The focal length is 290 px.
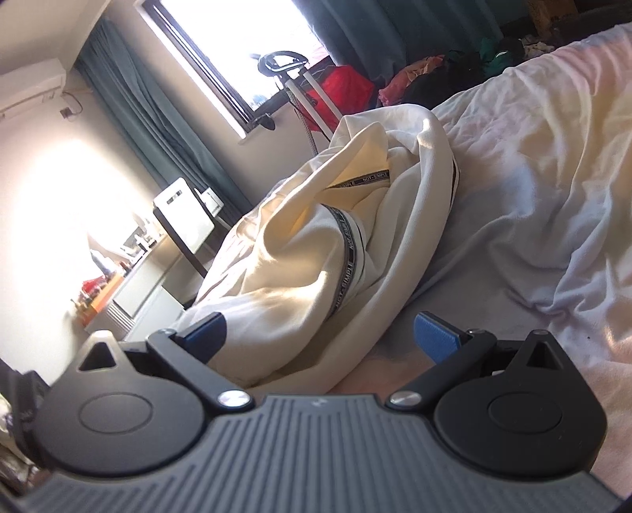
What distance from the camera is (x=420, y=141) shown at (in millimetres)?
322

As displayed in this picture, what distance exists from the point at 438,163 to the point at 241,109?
188.2 centimetres

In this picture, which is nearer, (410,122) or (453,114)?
(410,122)

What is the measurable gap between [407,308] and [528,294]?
0.371ft

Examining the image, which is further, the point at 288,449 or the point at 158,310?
the point at 158,310

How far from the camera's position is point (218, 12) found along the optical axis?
1411 millimetres

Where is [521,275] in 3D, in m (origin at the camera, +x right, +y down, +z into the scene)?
(0.162, 0.024, 0.199)

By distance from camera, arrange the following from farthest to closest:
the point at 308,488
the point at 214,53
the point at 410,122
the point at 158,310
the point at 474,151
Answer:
the point at 214,53
the point at 158,310
the point at 410,122
the point at 474,151
the point at 308,488

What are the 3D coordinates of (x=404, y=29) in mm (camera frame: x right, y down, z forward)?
(444, -1161, 1219)

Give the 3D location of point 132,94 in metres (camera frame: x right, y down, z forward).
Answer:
(-1.360, -1.084, 1.585)

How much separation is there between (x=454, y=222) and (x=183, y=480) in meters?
0.323

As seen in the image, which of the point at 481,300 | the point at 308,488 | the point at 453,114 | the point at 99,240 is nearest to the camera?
the point at 308,488

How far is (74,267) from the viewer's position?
1201 mm

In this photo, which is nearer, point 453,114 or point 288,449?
point 288,449

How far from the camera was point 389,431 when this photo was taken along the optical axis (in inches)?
1.84

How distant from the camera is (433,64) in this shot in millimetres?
1141

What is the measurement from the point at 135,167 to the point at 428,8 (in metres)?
2.218

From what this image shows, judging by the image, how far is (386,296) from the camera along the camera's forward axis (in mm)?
235

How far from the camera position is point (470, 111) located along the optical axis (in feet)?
1.573

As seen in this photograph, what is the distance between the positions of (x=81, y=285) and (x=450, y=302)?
171.3 cm

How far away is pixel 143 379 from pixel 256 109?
6.662 feet

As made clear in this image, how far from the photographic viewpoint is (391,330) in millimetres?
255

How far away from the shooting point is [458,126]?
0.470 m
